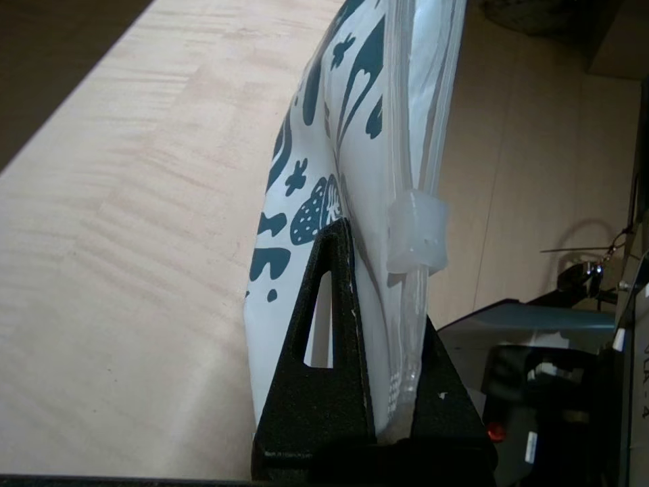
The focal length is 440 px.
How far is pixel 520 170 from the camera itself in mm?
1176

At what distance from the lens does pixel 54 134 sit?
0.283 metres

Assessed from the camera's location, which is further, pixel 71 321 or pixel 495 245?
pixel 495 245

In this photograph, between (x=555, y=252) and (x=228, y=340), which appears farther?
(x=555, y=252)

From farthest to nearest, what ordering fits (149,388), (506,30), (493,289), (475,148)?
1. (506,30)
2. (475,148)
3. (493,289)
4. (149,388)

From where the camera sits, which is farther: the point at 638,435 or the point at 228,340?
the point at 638,435

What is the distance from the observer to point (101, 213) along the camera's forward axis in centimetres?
24.5

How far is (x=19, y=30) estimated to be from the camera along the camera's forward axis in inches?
13.88

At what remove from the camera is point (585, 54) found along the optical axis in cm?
135.7

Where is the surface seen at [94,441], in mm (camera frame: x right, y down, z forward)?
(-97, 84, 181)

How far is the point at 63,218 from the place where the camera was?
0.245m

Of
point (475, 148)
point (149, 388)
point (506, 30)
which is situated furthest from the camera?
point (506, 30)

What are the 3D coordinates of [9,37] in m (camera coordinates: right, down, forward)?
(-0.254, -0.166, 0.348)

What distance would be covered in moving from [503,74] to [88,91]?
52.73 inches

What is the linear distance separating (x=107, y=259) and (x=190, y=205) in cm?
5.2

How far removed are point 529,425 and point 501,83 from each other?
1.048 metres

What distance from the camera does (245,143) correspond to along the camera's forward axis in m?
0.266

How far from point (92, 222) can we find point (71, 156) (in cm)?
5.9

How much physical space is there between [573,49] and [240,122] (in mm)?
1493

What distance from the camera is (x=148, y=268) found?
224 millimetres

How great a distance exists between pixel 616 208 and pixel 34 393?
4.138 ft

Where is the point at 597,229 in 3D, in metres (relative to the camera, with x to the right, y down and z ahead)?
(0.662, -0.033, 1.077)

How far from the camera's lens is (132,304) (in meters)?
0.214
